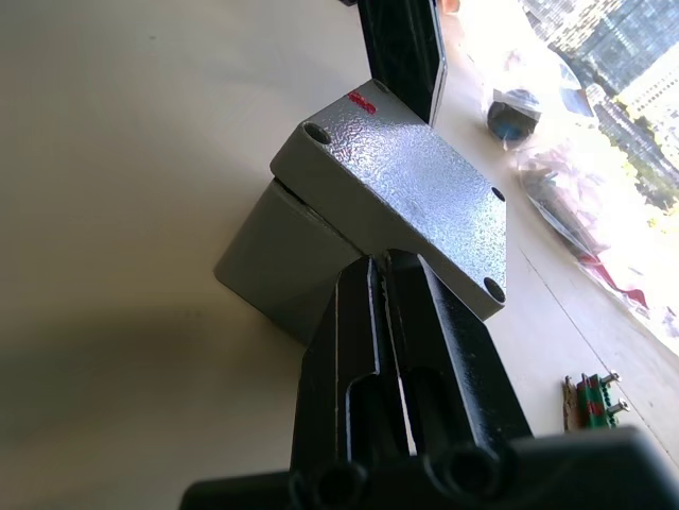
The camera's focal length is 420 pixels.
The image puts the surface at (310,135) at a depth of 10.3 centimeters.
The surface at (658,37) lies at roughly 94.3 centimeters from the camera.
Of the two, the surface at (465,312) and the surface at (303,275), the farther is the surface at (303,275).
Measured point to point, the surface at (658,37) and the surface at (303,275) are 122.2 centimeters apart.
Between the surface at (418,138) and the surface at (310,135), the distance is 5.3 centimeters.
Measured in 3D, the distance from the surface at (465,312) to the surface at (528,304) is 19.3 centimeters.
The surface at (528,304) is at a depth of 24.6 centimeters.
